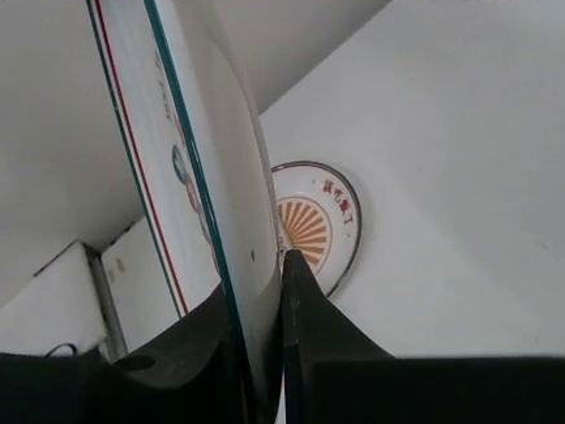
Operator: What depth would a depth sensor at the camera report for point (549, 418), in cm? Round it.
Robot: 3
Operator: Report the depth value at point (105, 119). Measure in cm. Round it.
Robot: 68
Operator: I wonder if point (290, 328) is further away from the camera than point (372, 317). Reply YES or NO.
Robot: NO.
